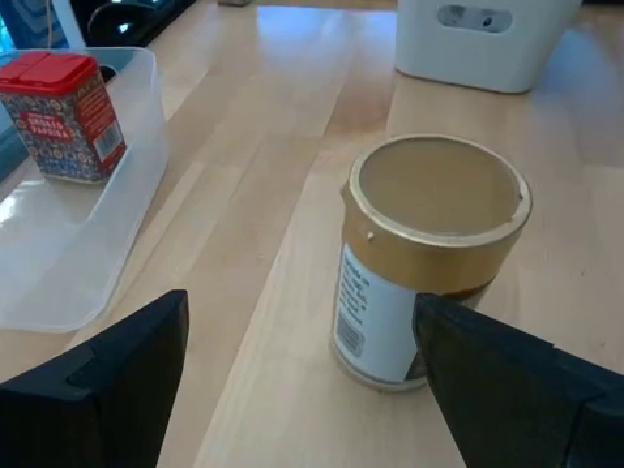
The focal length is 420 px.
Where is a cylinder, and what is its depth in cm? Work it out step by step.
Pixel: (436, 196)
Opposite edges: (344, 218), (478, 296)
Size in pixels = √((478 − 344)² + (296 − 218)²) = 155 px
Actual size ≈ 5.3 cm
Depth = focal length × actual size / size in pixels = 420 × 5.3 / 155 = 14.4 cm
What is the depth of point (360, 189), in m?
0.143
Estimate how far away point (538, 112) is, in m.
0.345
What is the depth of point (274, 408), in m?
0.205
